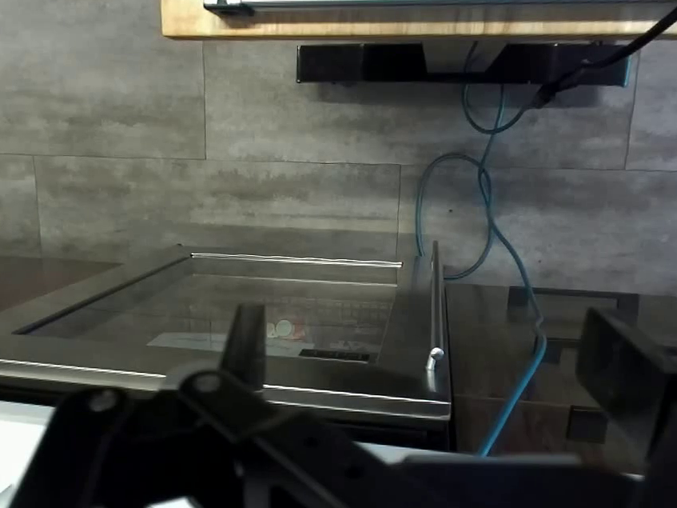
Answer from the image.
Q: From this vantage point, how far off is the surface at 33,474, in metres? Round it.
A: About 0.09 m from the camera.
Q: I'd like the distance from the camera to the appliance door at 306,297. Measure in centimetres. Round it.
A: Estimated at 108 cm.
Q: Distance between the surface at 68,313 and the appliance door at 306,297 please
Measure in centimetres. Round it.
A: I'd say 42 cm.
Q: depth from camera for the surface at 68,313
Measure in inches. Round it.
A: Looks like 32 in.
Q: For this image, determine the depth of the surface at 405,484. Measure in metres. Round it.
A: About 0.08 m.
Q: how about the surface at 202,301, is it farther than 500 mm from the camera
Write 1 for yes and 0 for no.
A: 1
